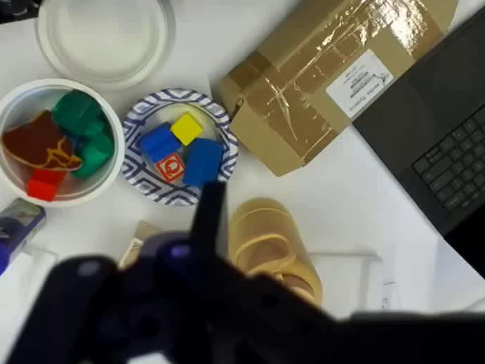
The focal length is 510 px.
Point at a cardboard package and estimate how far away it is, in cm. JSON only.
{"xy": [342, 56], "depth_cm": 62.7}
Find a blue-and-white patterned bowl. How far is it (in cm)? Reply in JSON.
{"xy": [140, 181], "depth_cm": 66.2}
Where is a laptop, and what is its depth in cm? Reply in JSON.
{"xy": [482, 105], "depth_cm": 71.7}
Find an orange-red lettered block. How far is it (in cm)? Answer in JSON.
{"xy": [170, 167], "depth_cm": 65.8}
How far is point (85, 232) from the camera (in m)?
0.690
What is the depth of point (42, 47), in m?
0.624
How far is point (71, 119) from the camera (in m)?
0.591
